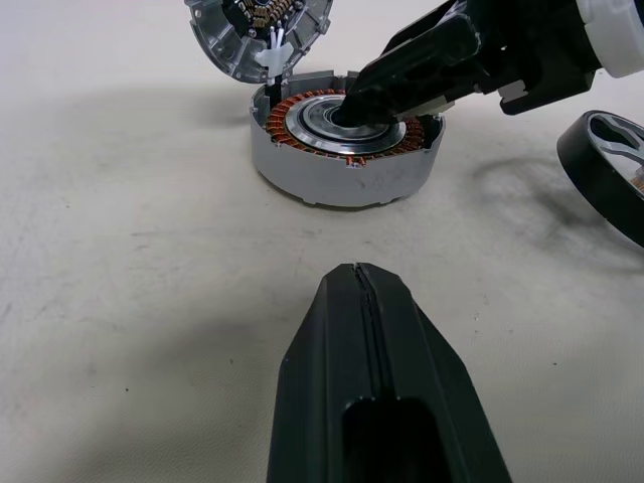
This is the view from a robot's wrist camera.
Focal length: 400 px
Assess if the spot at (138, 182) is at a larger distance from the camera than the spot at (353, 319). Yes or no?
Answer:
yes
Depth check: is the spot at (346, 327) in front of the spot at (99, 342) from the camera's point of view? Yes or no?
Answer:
yes
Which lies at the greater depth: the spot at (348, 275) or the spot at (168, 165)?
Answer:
spot at (168, 165)
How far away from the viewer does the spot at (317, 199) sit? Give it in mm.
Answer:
176
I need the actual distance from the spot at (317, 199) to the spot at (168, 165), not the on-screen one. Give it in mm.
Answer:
81
